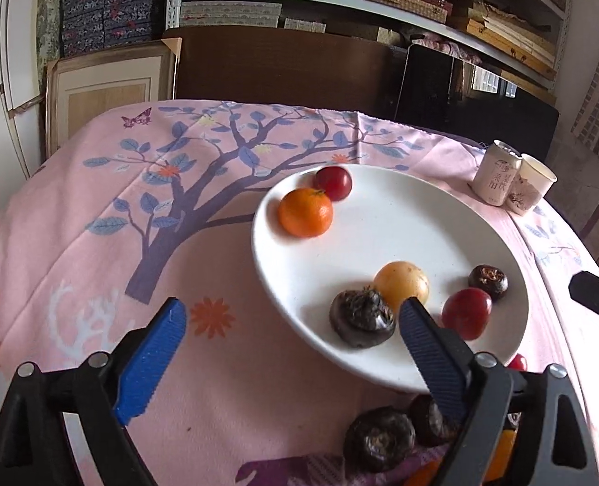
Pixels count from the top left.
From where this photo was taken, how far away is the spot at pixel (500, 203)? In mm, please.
about 371 mm
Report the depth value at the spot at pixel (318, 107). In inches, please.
about 40.9 in
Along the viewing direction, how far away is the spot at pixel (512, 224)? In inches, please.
about 13.6 in
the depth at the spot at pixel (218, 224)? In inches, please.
about 10.1 in
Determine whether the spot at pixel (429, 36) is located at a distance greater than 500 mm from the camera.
yes
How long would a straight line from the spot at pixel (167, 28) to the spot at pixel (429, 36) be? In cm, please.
about 109.2 cm
